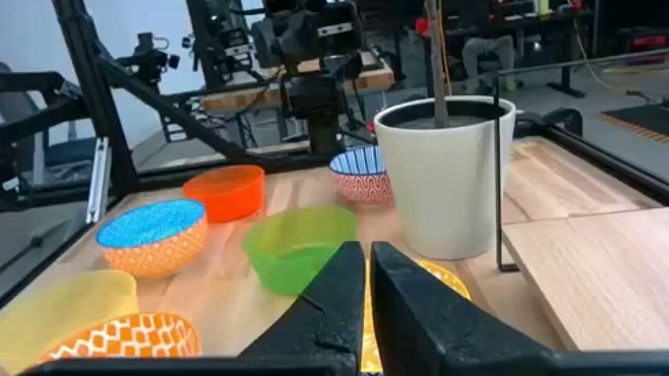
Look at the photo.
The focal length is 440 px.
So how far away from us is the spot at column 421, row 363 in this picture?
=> 68 mm
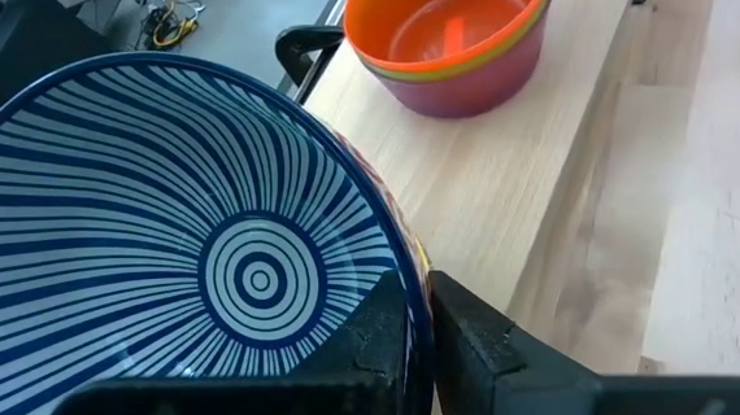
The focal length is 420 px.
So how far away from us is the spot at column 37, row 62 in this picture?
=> 1978 mm
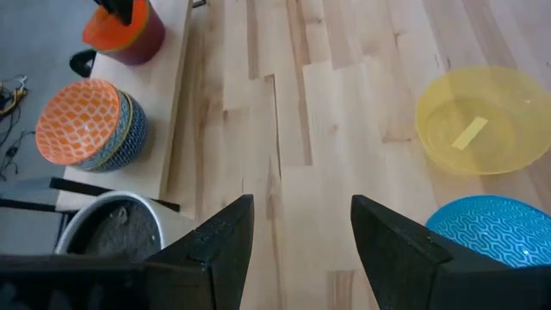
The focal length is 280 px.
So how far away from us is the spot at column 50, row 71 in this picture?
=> 2460 mm
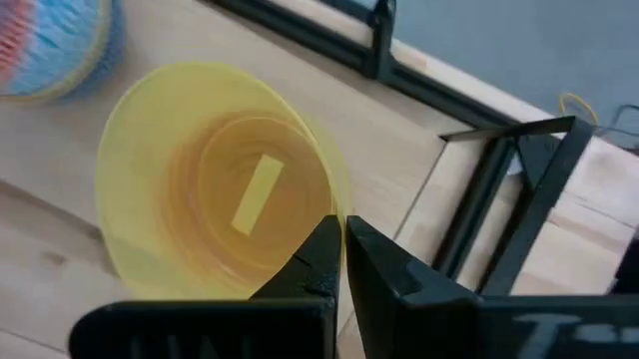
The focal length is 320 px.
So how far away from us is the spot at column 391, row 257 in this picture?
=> 75 mm
